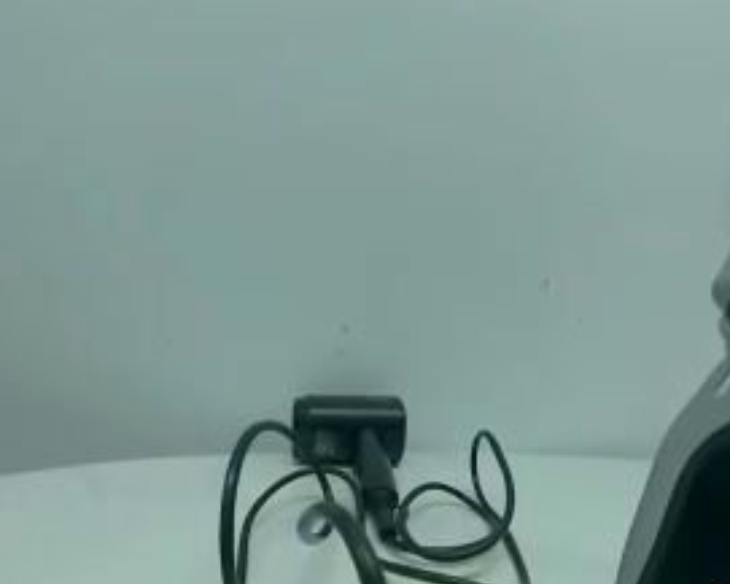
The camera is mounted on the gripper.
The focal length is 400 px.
hair dryer visible: Yes
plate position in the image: Can't see any plate
distance camera to the spot at pixel (354,491): 309 mm
